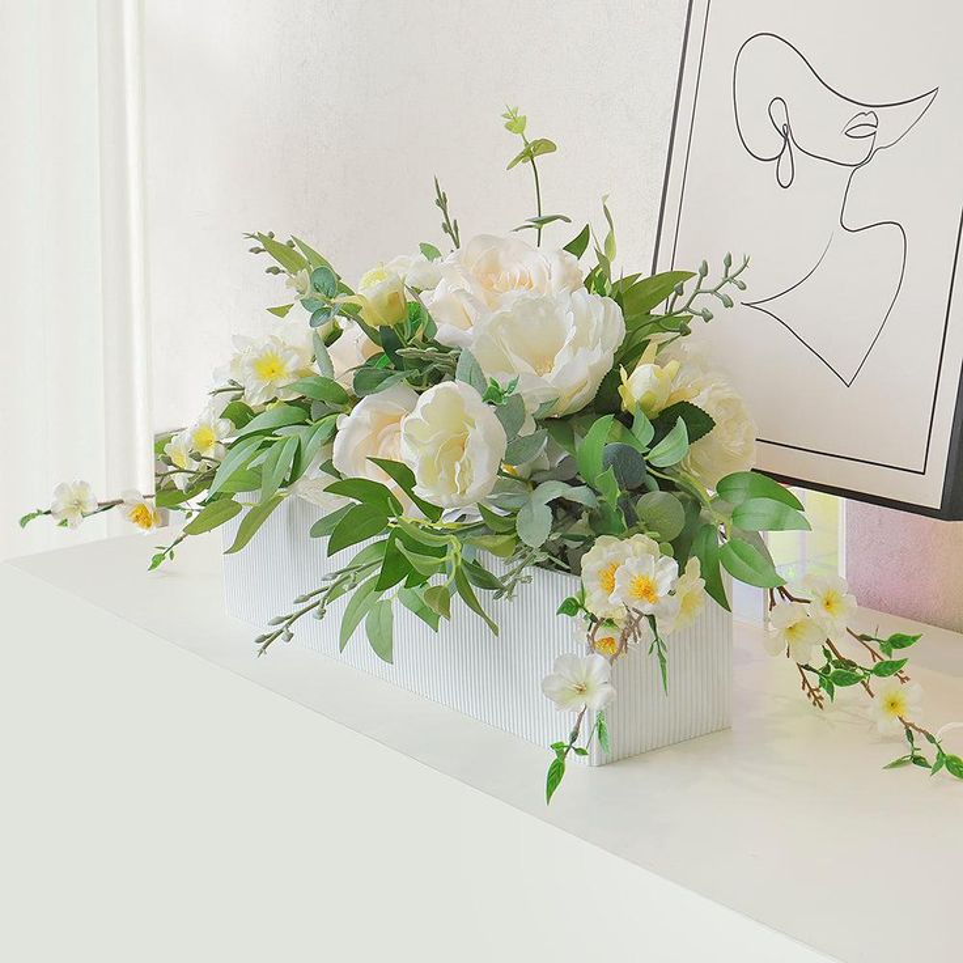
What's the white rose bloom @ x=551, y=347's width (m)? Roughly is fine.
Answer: Roughly 0.1 m.
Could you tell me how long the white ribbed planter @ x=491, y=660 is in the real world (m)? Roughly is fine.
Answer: Probably 0.4 m.
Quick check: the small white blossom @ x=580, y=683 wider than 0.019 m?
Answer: Yes.
